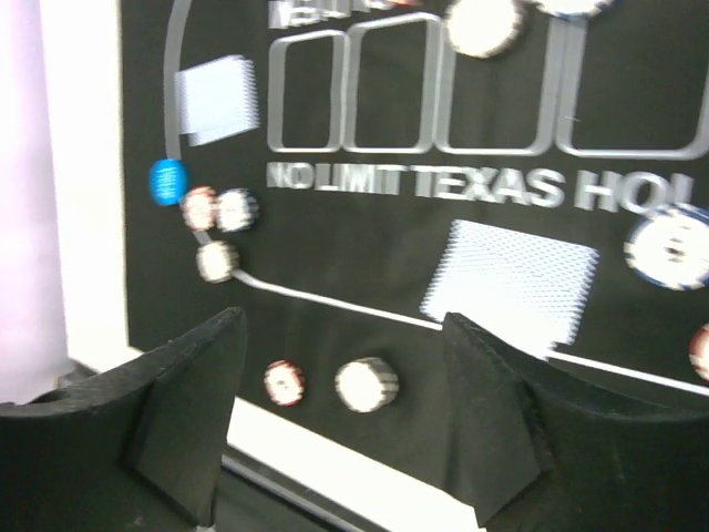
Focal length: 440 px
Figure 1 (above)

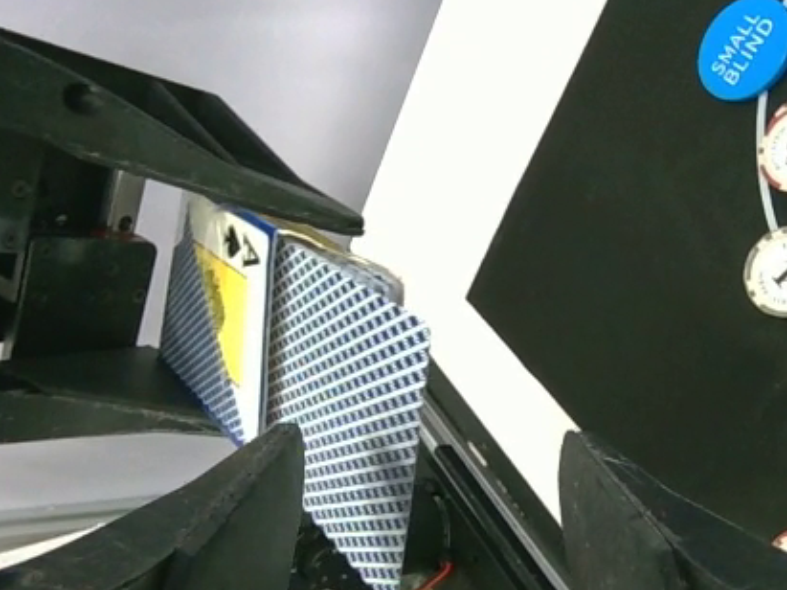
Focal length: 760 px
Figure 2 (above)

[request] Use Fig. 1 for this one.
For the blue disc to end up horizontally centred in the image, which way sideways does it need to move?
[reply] right
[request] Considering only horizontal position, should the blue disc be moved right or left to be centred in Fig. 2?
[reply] left
